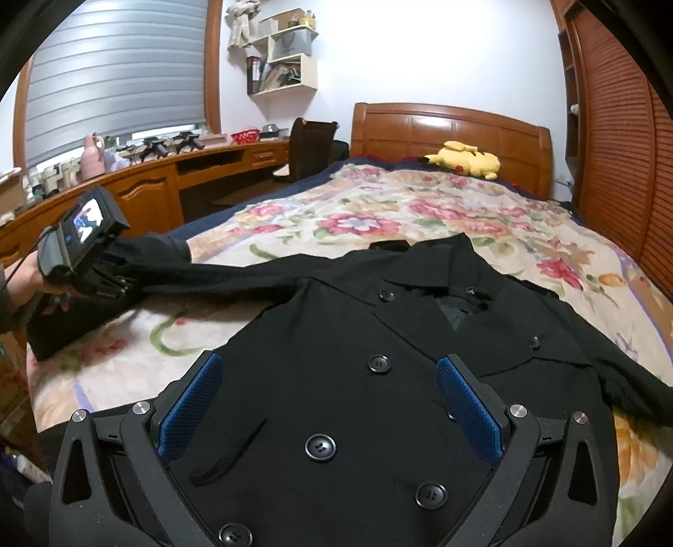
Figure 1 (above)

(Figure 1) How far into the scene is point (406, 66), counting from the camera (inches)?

52.7

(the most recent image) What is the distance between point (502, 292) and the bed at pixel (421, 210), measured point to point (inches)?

20.4

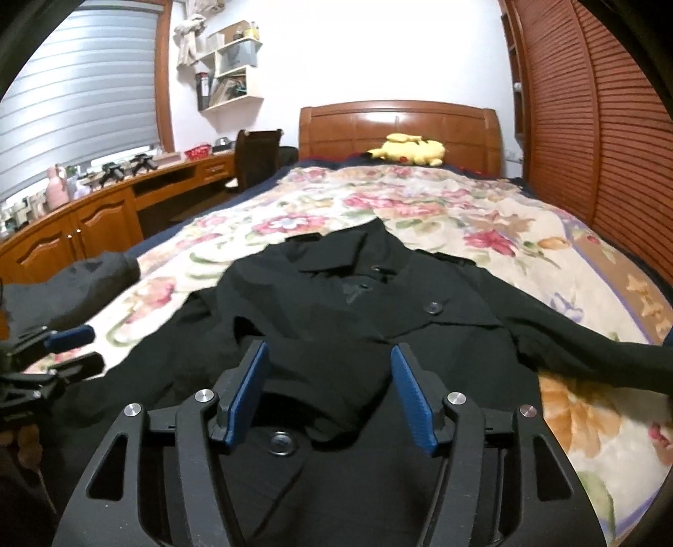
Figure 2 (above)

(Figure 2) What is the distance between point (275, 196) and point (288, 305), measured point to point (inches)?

33.2

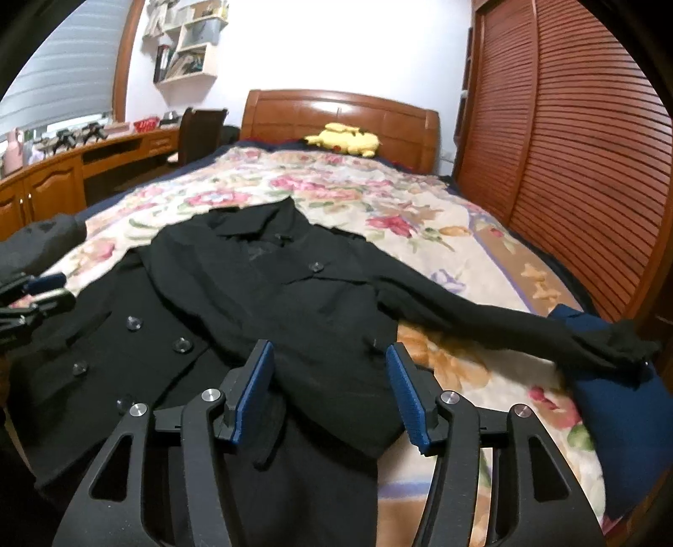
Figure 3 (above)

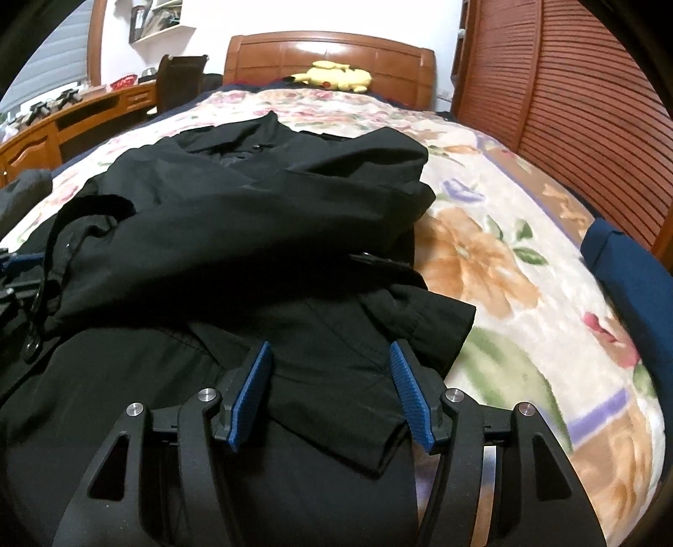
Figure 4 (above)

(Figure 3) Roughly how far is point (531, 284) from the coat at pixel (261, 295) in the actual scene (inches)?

19.4

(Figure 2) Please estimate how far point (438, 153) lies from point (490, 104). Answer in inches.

26.9

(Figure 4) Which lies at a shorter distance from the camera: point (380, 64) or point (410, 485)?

point (410, 485)

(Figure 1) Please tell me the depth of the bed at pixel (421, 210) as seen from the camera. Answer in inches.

31.2

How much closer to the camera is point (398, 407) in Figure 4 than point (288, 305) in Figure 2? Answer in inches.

8.9

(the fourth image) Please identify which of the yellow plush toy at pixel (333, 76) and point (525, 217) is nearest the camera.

point (525, 217)

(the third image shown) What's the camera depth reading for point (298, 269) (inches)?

15.9

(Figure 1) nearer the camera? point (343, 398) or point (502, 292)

point (343, 398)

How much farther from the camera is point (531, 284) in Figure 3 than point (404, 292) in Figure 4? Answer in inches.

11.0

